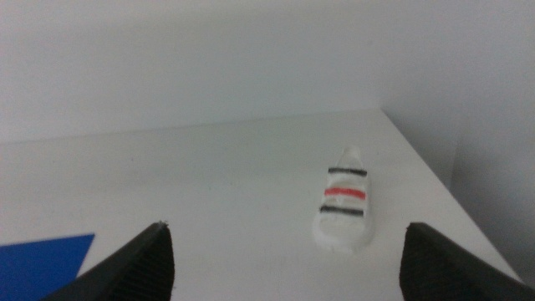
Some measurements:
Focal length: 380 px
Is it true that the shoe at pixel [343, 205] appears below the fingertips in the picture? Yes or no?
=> No.
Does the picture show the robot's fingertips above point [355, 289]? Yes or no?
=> Yes.
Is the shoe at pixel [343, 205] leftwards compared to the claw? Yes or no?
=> No
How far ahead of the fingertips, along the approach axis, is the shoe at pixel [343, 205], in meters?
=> About 0.229 meters.
